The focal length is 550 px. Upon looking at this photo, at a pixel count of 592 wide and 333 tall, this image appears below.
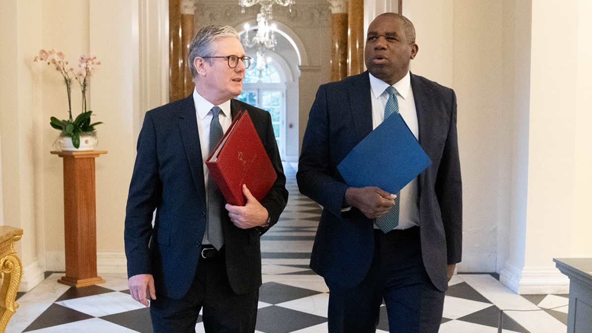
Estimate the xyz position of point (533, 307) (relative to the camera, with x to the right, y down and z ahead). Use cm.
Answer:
(182, 108, 419)

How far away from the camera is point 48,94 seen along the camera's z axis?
5.36 metres

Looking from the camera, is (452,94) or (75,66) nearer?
(452,94)

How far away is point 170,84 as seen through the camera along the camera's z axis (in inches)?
295

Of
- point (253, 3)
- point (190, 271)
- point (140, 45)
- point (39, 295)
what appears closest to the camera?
point (190, 271)

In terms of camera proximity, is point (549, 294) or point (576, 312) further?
point (549, 294)

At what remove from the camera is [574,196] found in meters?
5.17

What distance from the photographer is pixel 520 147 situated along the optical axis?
194 inches

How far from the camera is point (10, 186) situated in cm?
491

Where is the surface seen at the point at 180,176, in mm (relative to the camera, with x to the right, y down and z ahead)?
(-408, 37, 1928)

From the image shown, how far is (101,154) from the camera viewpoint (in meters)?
5.27

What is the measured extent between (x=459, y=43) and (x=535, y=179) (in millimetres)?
1548

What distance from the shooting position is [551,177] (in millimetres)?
4816

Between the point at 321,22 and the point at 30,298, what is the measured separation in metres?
14.5

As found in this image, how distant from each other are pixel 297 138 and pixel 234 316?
20.9 m

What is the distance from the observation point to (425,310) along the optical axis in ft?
6.57

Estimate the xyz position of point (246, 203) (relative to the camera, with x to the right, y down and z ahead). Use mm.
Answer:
(-170, 128, 1869)

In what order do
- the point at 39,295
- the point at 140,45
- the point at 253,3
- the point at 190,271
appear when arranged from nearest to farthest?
the point at 190,271, the point at 39,295, the point at 140,45, the point at 253,3

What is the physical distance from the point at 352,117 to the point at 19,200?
13.0 ft

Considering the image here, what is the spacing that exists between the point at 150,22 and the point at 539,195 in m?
4.24

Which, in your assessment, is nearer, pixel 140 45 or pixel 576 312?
pixel 576 312

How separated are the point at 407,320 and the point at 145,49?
4476 millimetres

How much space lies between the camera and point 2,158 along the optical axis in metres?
4.85
